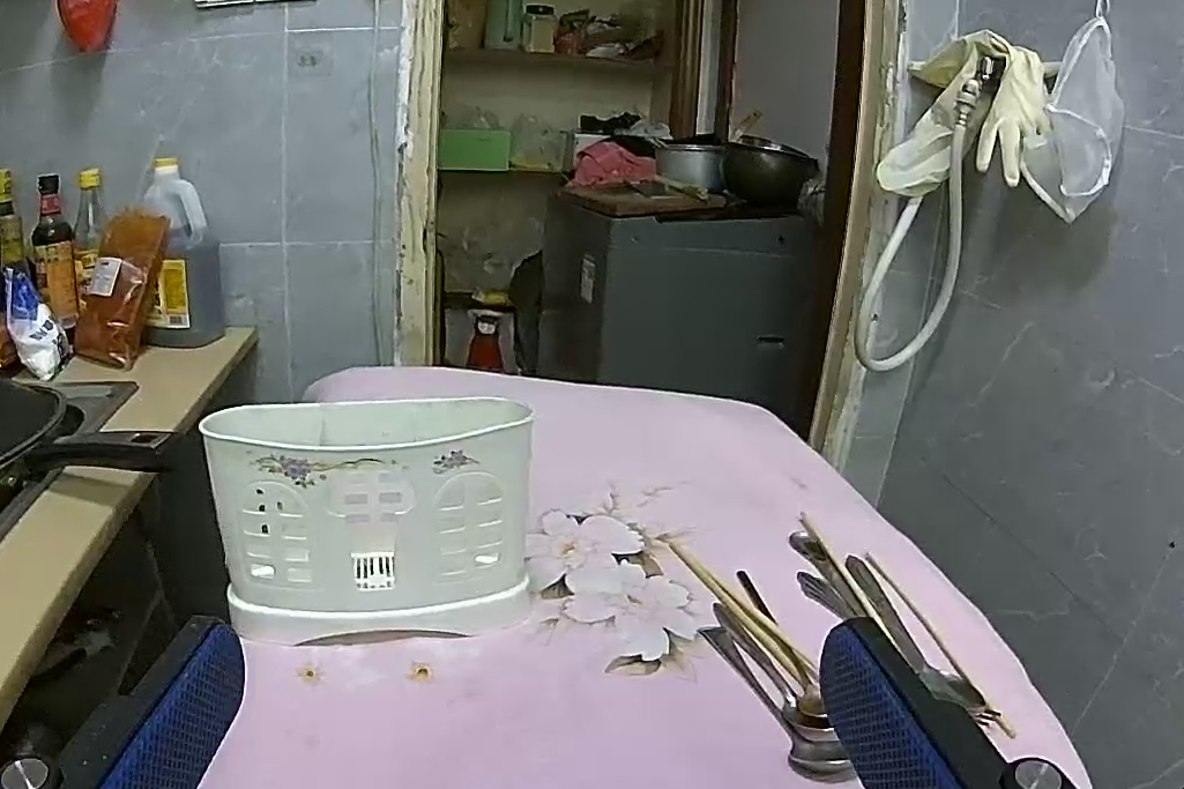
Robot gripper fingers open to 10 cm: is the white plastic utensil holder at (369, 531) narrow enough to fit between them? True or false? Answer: False.
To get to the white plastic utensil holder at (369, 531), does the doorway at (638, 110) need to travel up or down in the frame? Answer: Down.
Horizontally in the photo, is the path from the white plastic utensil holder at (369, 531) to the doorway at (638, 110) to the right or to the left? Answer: Right.
